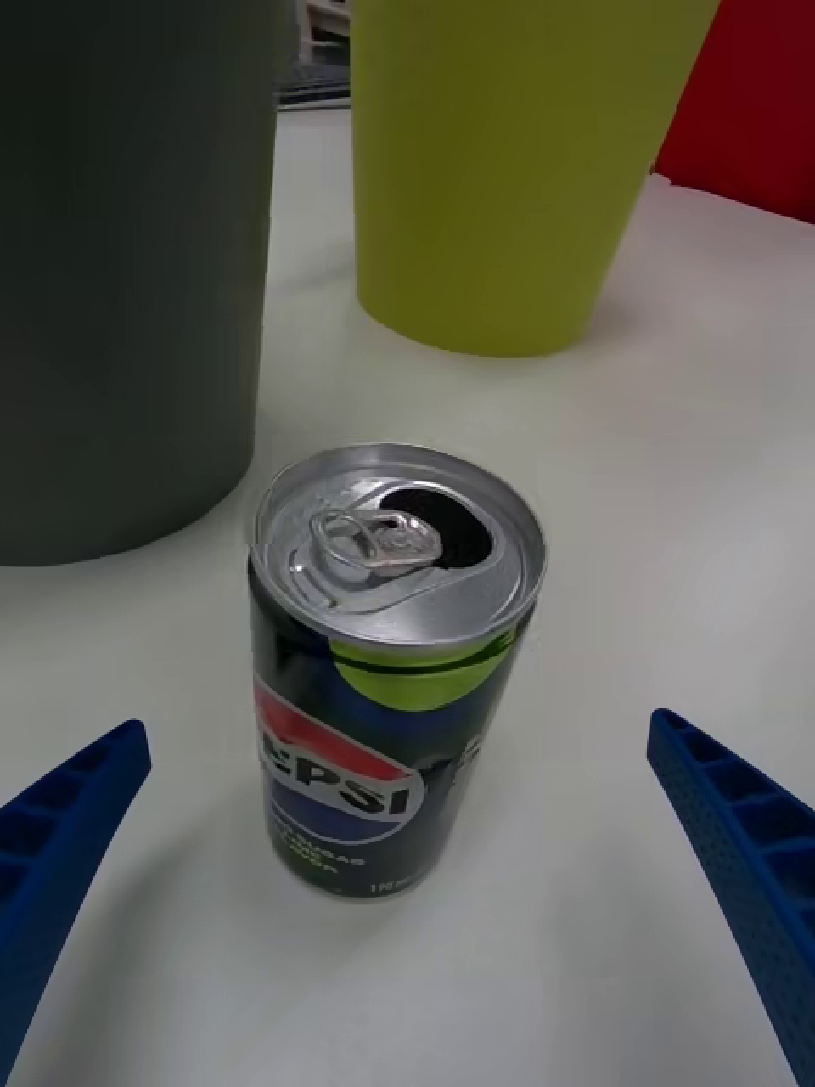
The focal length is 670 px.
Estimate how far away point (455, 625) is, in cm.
10.4
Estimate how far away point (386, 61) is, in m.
0.31
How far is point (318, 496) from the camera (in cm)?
12.3
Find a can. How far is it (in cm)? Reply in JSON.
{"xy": [386, 620], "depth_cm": 10.3}
